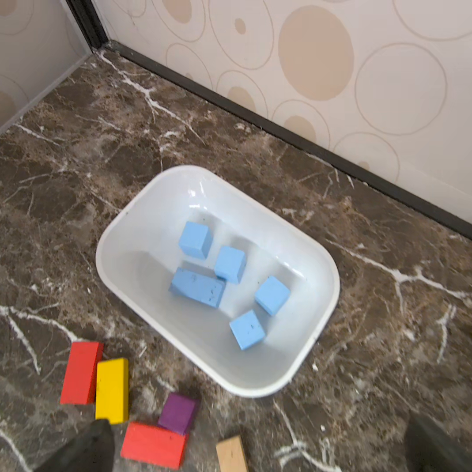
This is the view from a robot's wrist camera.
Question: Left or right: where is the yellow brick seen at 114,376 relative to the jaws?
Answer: left

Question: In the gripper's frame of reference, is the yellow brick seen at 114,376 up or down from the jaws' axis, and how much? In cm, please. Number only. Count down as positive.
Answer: 15.7

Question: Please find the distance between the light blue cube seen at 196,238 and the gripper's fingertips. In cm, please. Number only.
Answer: 28.5

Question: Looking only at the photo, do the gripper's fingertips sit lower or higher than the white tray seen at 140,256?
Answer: lower

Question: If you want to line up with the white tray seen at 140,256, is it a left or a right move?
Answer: left

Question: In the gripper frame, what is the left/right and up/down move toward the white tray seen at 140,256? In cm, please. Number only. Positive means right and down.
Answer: (-15.4, 7.5)

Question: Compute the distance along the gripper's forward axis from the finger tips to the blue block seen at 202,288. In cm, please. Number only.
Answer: 23.9

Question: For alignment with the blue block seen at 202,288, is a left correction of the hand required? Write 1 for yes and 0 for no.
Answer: 1

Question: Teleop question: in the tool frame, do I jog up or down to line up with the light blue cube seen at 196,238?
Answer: down

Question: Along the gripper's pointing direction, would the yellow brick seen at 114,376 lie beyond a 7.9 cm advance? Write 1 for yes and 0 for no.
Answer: 1

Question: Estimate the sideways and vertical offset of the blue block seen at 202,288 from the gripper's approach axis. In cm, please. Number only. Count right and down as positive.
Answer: (-6.8, 9.4)

